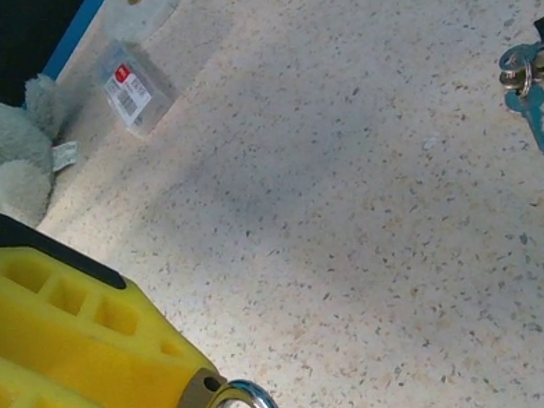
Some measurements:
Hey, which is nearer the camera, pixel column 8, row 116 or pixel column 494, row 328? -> Pixel column 494, row 328
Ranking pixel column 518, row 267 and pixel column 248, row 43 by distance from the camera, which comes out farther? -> Pixel column 248, row 43
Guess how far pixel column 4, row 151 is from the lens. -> Approx. 46.5 cm
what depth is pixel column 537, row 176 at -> Approx. 24.3 cm
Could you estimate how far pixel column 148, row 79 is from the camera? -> Approx. 44.4 cm
